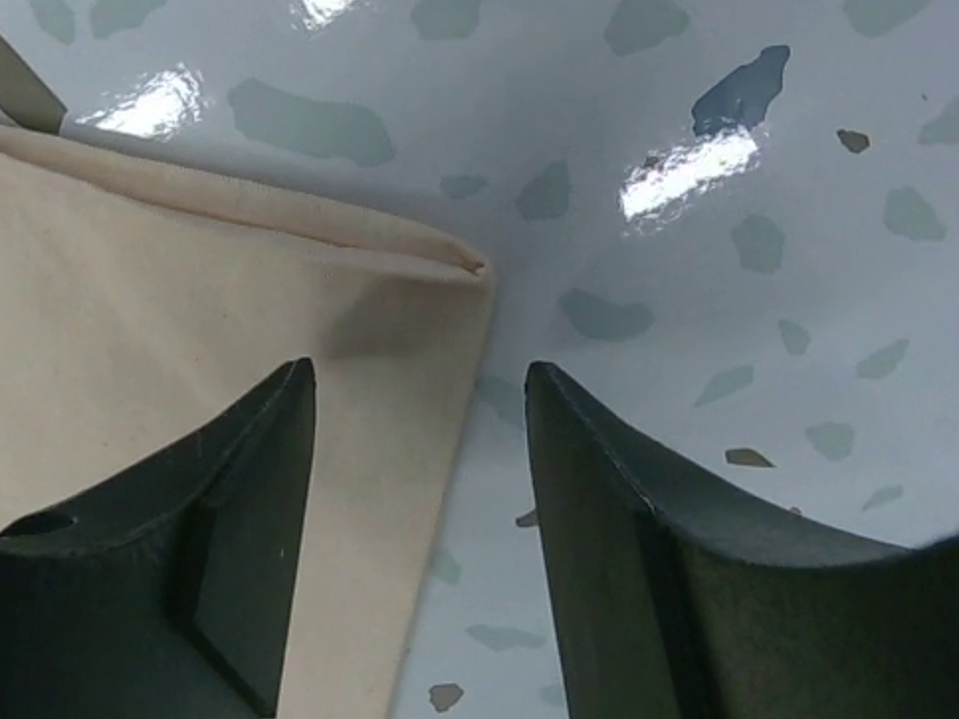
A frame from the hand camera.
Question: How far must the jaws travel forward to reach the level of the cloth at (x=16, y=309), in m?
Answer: Approximately 0.018 meters

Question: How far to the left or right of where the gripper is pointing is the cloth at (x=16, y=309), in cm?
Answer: Left by 8.4 centimeters

